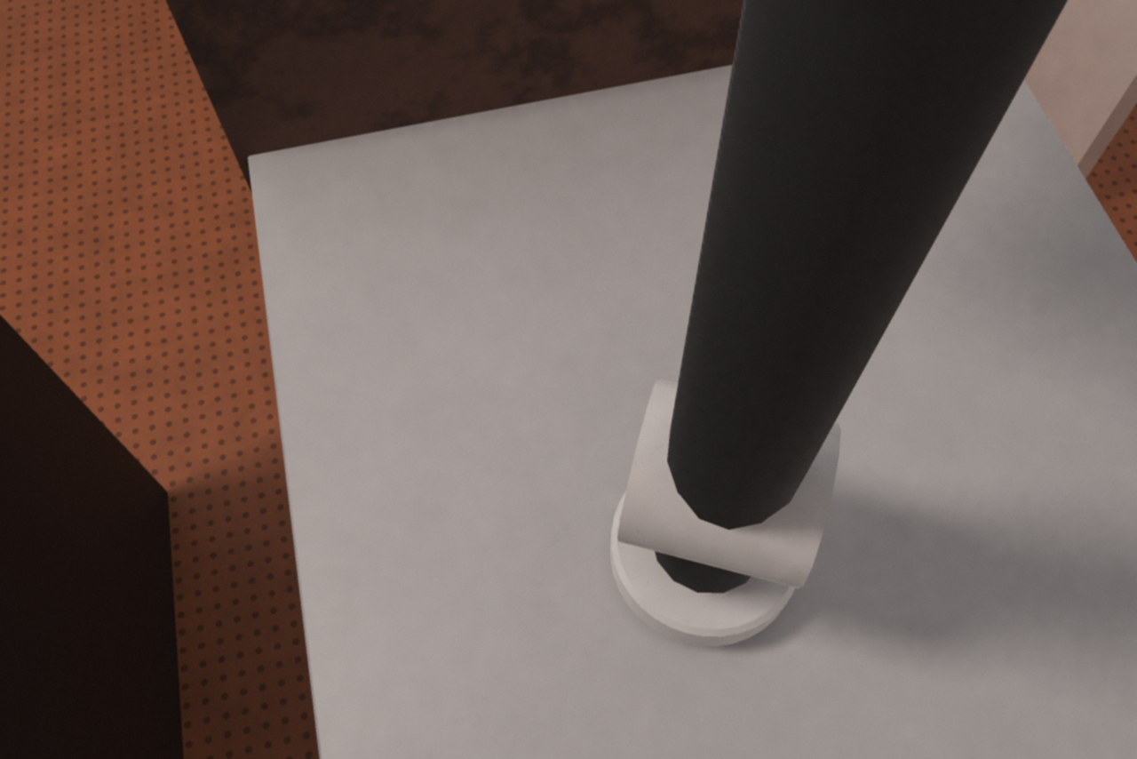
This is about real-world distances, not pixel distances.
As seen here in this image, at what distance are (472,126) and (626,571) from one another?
0.45 metres

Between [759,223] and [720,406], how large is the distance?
0.14m

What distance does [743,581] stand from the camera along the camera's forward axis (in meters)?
0.68

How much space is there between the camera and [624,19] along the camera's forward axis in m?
0.88

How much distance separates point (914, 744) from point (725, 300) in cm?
44.2

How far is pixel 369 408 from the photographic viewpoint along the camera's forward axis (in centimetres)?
79.6

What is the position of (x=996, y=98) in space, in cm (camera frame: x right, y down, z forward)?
(10.7, -7.0, 25.5)

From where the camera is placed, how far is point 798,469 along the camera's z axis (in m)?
0.50

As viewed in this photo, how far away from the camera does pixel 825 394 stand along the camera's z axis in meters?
0.41

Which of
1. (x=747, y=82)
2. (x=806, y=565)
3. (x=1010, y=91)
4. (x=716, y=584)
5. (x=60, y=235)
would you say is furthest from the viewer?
(x=60, y=235)

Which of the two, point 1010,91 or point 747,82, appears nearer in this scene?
point 1010,91

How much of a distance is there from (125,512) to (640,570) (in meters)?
0.85

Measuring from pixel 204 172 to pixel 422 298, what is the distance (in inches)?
42.98

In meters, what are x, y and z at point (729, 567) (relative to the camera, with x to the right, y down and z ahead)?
(0.094, 0.110, 0.597)

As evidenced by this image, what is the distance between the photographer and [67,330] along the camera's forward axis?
1617 millimetres

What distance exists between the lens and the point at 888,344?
0.82m

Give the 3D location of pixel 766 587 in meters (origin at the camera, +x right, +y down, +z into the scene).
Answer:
(0.134, 0.141, 0.690)

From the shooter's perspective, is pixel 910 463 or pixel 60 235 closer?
pixel 910 463

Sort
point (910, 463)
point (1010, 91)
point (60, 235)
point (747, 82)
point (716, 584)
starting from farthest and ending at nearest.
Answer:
point (60, 235) > point (910, 463) > point (716, 584) > point (747, 82) > point (1010, 91)

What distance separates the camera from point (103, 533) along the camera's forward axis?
1.21 metres

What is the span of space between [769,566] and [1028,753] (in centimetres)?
25.0

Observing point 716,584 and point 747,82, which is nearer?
point 747,82

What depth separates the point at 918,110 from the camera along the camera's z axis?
249mm
